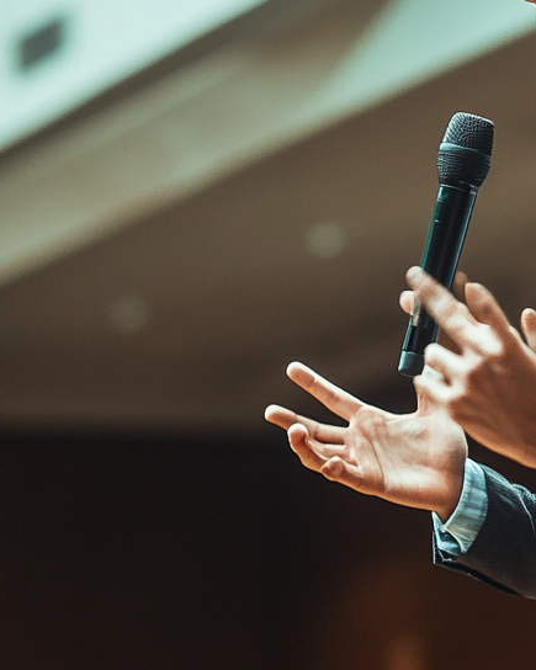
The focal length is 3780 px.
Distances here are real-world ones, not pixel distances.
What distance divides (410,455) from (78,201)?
845 centimetres

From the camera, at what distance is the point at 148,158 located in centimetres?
1049

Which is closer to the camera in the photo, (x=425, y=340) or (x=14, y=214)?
(x=425, y=340)

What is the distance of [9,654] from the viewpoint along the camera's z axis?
1417 cm

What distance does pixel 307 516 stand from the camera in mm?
14376

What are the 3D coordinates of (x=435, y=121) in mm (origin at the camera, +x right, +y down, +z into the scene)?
(422, -539, 9543)

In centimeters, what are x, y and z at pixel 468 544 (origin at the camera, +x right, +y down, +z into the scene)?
(15, 15, 274)

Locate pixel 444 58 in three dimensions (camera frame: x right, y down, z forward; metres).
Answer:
(0.40, -0.63, 8.65)

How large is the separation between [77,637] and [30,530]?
45cm

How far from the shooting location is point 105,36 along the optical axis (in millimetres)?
9878

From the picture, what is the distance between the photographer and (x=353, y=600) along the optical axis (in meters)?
13.8

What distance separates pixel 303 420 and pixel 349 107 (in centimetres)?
631

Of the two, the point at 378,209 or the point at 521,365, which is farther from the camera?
the point at 378,209

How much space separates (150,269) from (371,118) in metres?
2.58

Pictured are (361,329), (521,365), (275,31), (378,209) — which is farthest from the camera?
(361,329)

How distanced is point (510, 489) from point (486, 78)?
6197mm

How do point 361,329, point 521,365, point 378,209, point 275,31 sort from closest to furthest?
1. point 521,365
2. point 275,31
3. point 378,209
4. point 361,329

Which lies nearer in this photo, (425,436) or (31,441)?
(425,436)

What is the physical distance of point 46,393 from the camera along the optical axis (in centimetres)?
1444

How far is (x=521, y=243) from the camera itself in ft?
37.5

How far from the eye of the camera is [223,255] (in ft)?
38.6

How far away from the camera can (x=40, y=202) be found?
440 inches

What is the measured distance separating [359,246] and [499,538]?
348 inches
